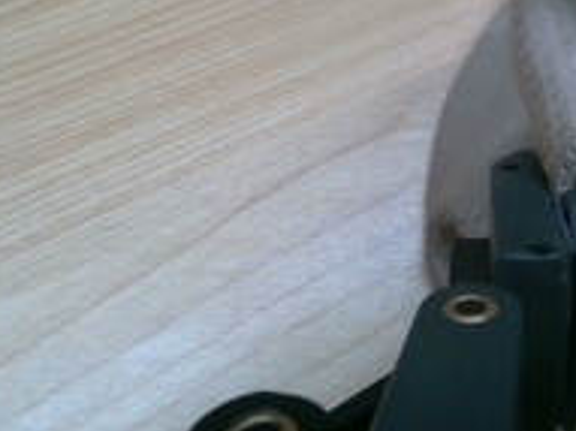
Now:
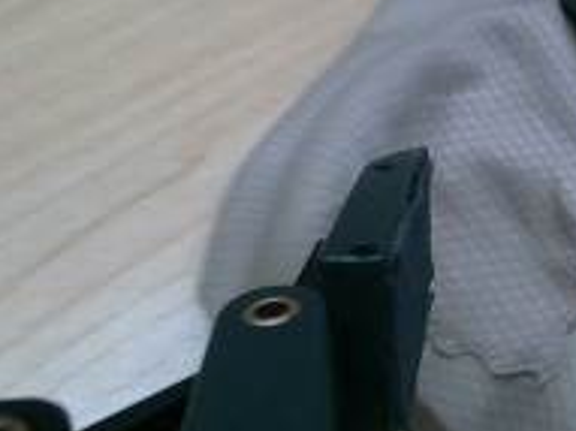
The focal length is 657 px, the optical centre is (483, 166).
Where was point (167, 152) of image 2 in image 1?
[367, 106]
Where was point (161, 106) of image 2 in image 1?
[358, 57]
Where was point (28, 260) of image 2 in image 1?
[227, 202]
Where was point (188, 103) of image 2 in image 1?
[386, 58]
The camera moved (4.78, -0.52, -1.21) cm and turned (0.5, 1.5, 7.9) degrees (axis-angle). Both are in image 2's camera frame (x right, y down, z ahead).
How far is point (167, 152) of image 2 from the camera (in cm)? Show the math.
In image 1: (367, 106)
Lens distortion: small
With the camera's turn undone = (367, 106) rotated by (-0.5, -1.5, -7.9) degrees = (343, 129)
Shift in x = 343 - 167 = 176 px
Pixels from centre = 343 - 483 = -140 px
Depth = (focal length * move right - pixels from centre * move ahead) / shift = (657 * 4.78 - (-140) * (-1.21)) / 176 = (3140.46 - 169.4) / 176 = 2971.06 / 176 = 16.9 cm
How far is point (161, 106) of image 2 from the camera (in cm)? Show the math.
In image 1: (358, 57)
Lens distortion: small
With the camera's turn undone = (358, 57) rotated by (-0.5, -1.5, -7.9) degrees = (327, 82)
Shift in x = 327 - 161 = 166 px
Pixels from centre = 327 - 483 = -156 px
Depth = (focal length * move right - pixels from centre * move ahead) / shift = (657 * 4.78 - (-156) * (-1.21)) / 166 = (3140.46 - 188.76) / 166 = 2951.7 / 166 = 17.8 cm
